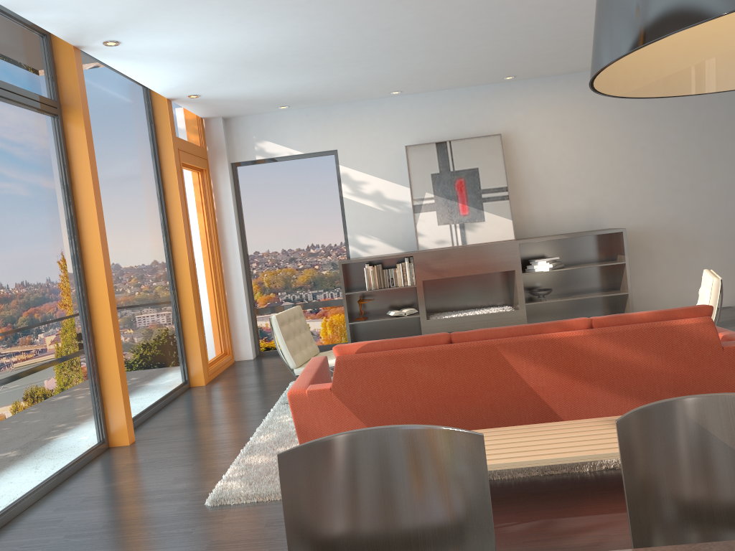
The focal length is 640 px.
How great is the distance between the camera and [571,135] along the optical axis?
317 inches

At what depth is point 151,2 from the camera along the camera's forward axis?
425cm

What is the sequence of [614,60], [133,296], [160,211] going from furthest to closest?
[160,211] → [133,296] → [614,60]

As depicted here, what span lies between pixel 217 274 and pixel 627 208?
17.3 ft

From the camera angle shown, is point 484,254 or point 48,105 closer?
point 48,105

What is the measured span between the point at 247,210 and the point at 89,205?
138 inches

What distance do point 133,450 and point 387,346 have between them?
8.41 ft

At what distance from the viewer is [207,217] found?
8028 mm

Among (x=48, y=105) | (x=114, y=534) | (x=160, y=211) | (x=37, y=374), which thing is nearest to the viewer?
(x=114, y=534)

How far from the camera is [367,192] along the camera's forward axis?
822cm

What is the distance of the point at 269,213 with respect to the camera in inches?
330

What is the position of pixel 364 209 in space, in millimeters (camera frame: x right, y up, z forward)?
(-42, 778, 8236)

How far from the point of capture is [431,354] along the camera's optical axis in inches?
135

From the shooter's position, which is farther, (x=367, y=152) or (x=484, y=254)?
(x=367, y=152)

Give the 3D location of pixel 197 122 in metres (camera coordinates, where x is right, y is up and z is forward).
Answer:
(-2.13, 1.85, 7.99)

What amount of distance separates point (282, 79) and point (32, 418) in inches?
160

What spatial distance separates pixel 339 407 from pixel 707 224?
254 inches

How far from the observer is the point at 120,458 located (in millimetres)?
4756

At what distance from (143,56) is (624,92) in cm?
518

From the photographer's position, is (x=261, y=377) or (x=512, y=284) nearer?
(x=261, y=377)

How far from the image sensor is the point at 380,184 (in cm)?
821

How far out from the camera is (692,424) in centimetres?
152

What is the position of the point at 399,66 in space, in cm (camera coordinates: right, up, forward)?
(33, 213, 665)
